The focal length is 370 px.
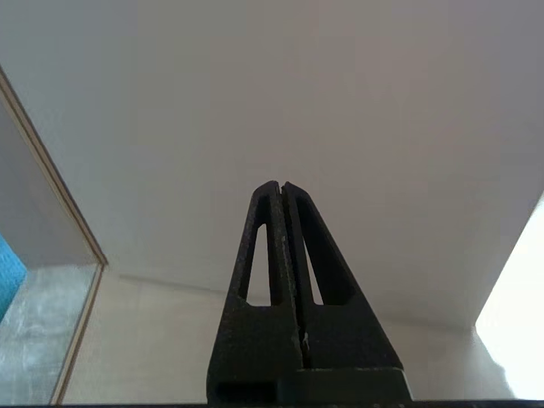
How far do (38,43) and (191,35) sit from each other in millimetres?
296

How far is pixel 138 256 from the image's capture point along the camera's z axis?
97.7cm

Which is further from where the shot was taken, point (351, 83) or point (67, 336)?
point (67, 336)

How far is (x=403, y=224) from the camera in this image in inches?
27.67

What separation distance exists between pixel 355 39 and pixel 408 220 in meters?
0.342

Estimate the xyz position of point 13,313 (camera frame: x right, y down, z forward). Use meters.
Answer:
(-0.741, 0.312, 0.984)

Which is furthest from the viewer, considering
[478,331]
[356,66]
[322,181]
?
[478,331]

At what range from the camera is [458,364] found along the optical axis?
835 mm

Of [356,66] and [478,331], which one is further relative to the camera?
[478,331]

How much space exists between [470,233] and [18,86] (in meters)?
0.902

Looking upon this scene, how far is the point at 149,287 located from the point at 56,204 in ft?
1.108

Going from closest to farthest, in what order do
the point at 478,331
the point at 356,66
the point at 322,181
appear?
the point at 356,66 → the point at 322,181 → the point at 478,331

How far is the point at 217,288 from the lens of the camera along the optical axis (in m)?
0.961

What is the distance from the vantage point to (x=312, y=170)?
0.668 metres

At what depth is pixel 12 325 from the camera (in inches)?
37.64

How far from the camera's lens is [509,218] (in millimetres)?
645

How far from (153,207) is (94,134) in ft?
0.666

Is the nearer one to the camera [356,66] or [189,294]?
[356,66]

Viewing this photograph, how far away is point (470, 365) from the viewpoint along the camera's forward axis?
32.76 inches

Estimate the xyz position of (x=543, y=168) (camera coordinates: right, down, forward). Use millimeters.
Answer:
(403, -54, 575)

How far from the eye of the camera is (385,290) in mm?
837

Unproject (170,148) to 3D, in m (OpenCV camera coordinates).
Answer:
(-0.202, -0.107, 0.709)

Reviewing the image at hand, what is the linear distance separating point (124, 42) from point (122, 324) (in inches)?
27.93
